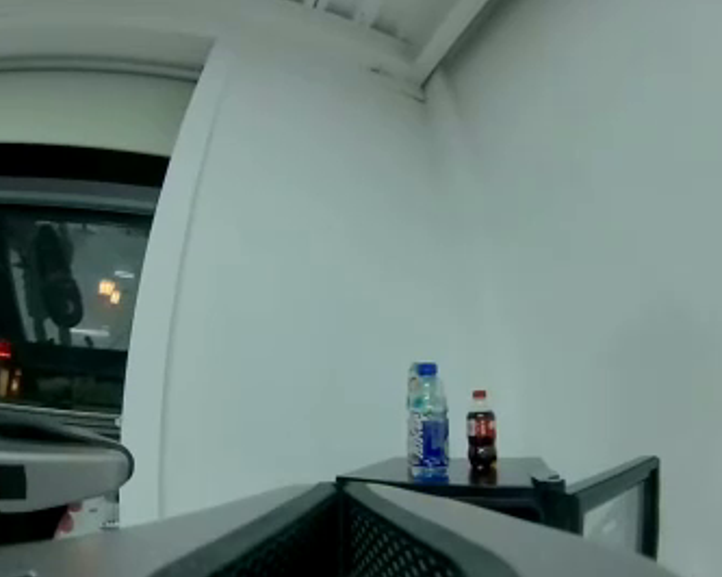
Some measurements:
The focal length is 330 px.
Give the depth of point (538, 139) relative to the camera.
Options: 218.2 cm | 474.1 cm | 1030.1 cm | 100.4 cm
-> 100.4 cm
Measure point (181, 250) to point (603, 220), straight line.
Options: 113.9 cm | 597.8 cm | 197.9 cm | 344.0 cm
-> 113.9 cm
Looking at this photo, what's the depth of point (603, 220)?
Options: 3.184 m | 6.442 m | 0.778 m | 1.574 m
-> 0.778 m
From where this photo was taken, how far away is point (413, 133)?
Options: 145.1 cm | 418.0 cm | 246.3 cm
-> 145.1 cm
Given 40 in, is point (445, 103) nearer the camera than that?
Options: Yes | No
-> No
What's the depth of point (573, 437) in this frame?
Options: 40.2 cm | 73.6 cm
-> 73.6 cm
